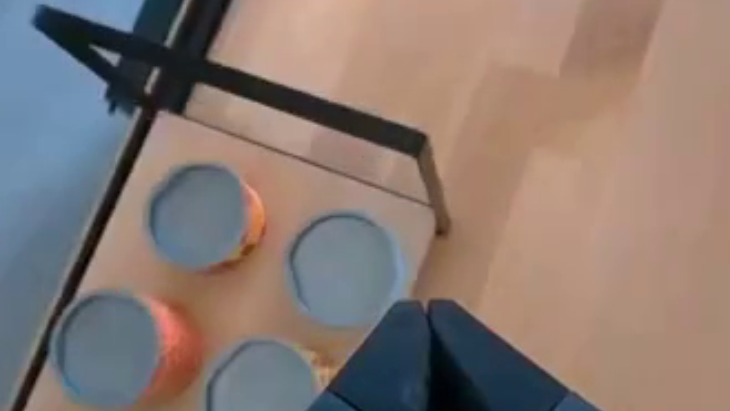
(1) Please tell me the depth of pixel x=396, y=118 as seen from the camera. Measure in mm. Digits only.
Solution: 484
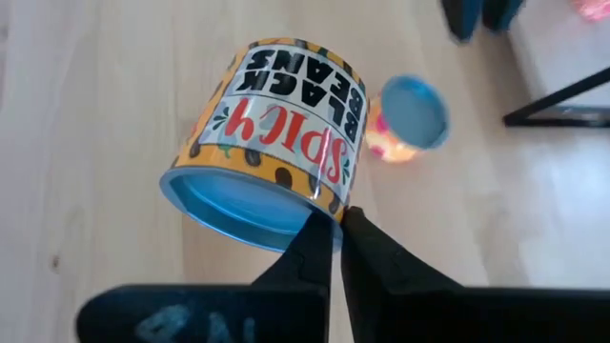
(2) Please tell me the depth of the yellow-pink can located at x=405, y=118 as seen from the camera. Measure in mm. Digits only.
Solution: 242
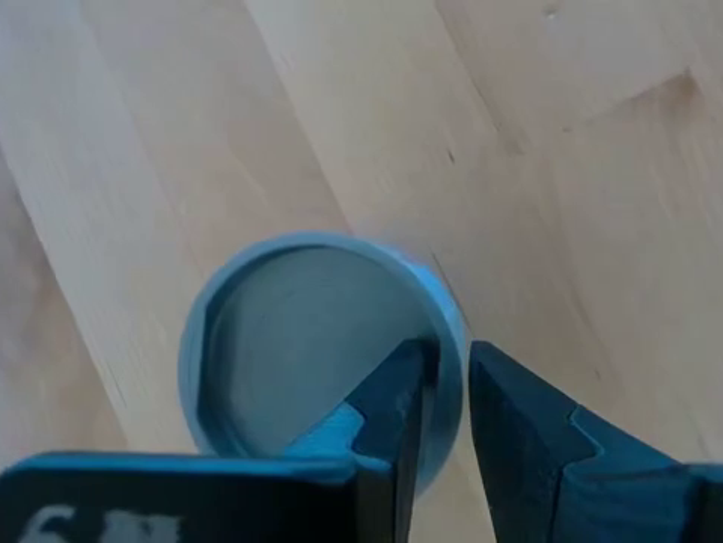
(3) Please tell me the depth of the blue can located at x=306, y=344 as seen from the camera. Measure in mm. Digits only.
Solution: 127
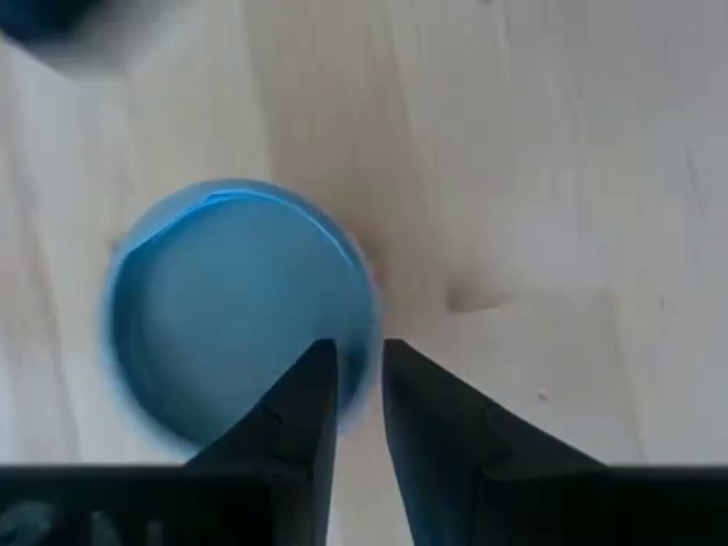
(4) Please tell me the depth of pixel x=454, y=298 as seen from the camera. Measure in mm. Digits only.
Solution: 157
